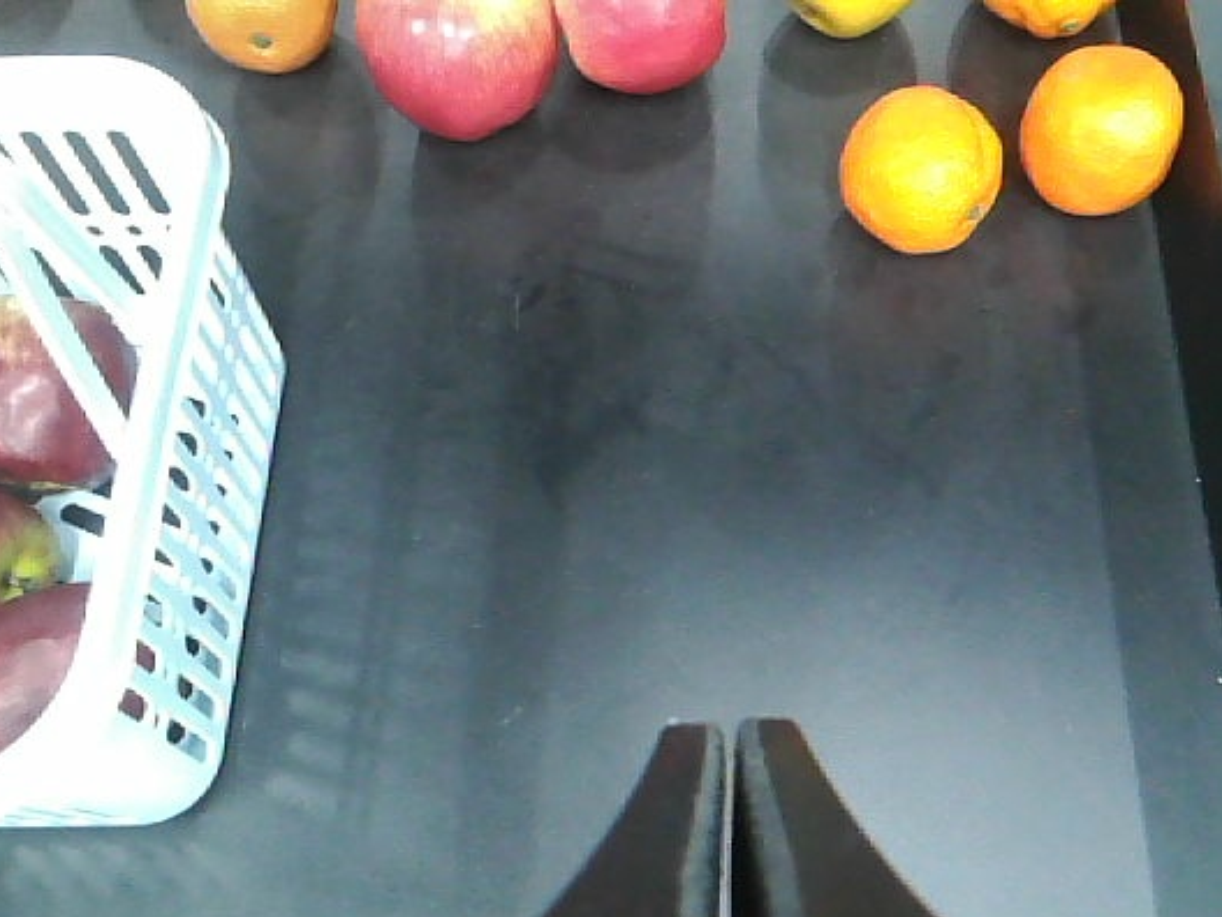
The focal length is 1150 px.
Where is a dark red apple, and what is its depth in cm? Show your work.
Location: (461, 68)
Edges: (371, 70), (554, 70)
Size in the image = 554 − 371 = 183 px
Physical size ≈ 8.5 cm
Depth = focal length × physical size ÷ size in the image = 1150 × 8.5 ÷ 183 = 53.4 cm
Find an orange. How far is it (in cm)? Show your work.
Location: (919, 156)
Edges: (875, 236), (965, 102)
Size in the image = √((965 − 875)² + (236 − 102)²) = 161 px
Physical size ≈ 6.9 cm
Depth = focal length × physical size ÷ size in the image = 1150 × 6.9 ÷ 161 = 49.3 cm
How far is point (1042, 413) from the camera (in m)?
0.524
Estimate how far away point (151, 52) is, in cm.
61.6
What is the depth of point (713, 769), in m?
0.104
